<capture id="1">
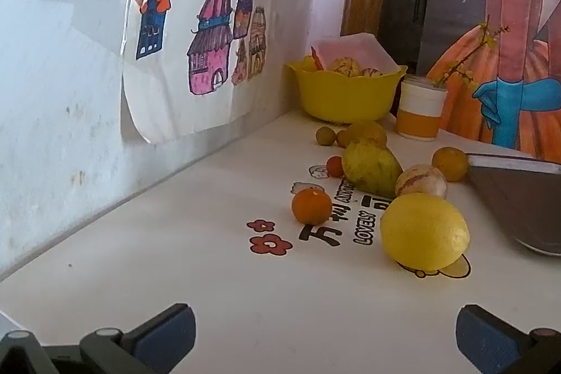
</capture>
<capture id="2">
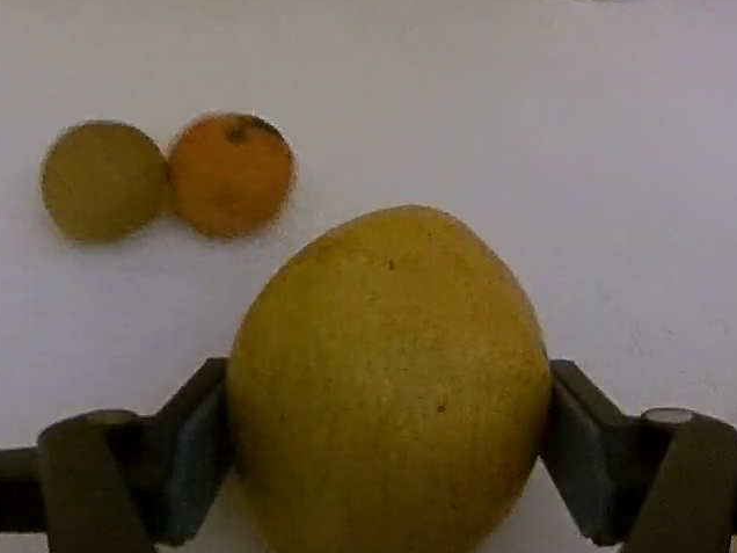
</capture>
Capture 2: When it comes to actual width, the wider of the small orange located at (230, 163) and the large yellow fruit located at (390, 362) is the large yellow fruit.
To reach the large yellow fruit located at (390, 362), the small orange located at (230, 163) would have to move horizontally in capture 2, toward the right.
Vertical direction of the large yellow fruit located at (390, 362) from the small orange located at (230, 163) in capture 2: down
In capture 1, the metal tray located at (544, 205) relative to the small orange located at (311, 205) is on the right.
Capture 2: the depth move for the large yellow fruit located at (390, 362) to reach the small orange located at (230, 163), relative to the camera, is farther
